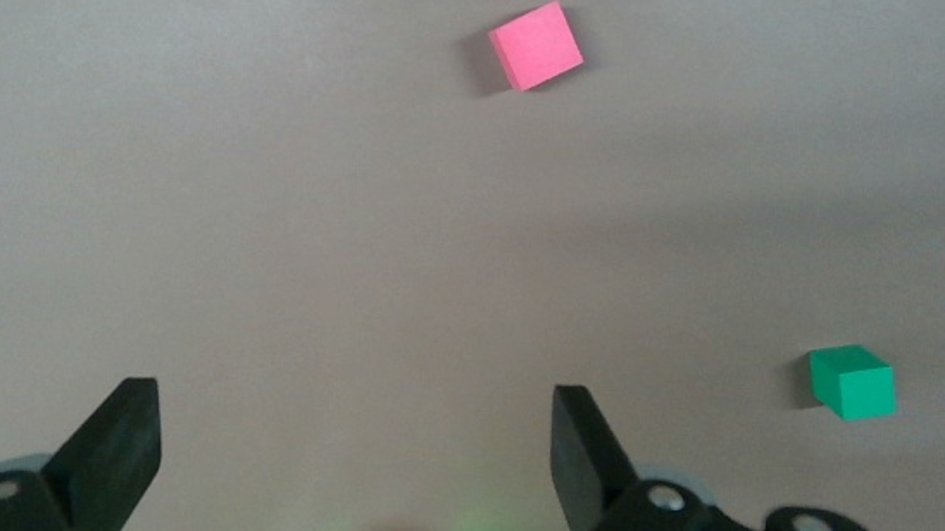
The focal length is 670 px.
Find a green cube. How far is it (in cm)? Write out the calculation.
Location: (851, 378)
Endpoints: (848, 345), (857, 417)
Size in pixels = √((857 - 848)² + (417 - 345)²) = 73 px
Actual size ≈ 6.9 cm
Depth = focal length · actual size / size in pixels = 670 · 6.9 / 73 = 63.3 cm
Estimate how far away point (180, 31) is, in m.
0.653
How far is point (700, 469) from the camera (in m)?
0.703
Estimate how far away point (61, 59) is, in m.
0.662
